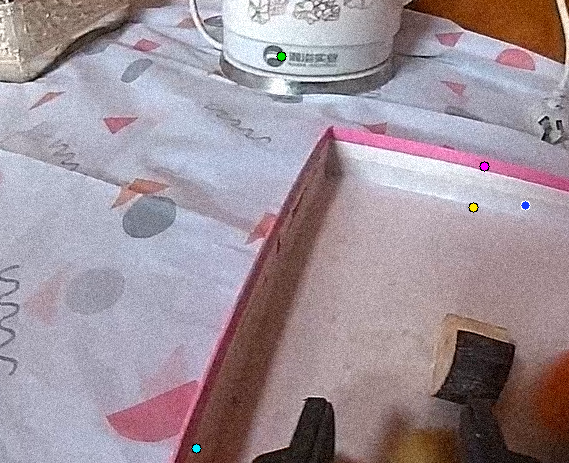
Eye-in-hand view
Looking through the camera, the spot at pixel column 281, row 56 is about 366 mm away.
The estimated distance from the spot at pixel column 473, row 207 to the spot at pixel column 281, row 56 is 190 mm.
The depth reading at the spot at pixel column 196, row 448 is 147 mm.
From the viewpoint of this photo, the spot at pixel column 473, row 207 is 272 mm away.
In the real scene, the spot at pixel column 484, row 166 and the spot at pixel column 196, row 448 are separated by 214 mm, point to point.
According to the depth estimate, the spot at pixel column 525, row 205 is 265 mm from the camera.
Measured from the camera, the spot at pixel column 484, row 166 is 265 mm away.
